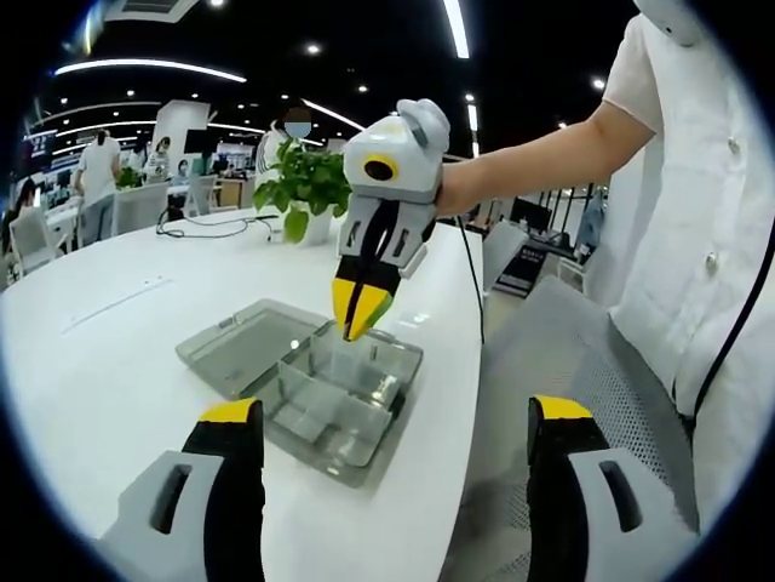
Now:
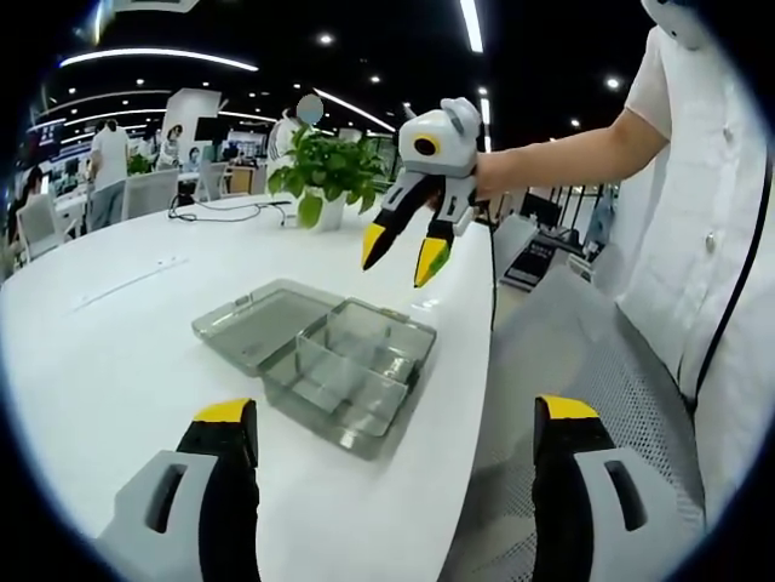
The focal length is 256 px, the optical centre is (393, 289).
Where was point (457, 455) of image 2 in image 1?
[446, 477]
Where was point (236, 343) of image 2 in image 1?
[220, 368]
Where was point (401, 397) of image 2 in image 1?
[386, 422]
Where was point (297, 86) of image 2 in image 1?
[285, 97]
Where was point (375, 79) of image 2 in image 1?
[363, 88]
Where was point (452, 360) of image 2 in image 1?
[441, 378]
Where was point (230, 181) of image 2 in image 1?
[220, 194]
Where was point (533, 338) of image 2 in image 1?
[524, 353]
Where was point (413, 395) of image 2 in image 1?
[400, 418]
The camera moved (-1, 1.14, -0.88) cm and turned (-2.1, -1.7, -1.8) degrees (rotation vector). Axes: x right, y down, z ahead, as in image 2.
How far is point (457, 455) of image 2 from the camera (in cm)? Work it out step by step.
In image 1: (446, 477)
Lens distortion: too large to triangulate
Depth ≈ 19.1 cm
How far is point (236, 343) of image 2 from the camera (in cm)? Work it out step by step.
In image 1: (220, 368)
Lens distortion: too large to triangulate
Depth ≈ 22.1 cm
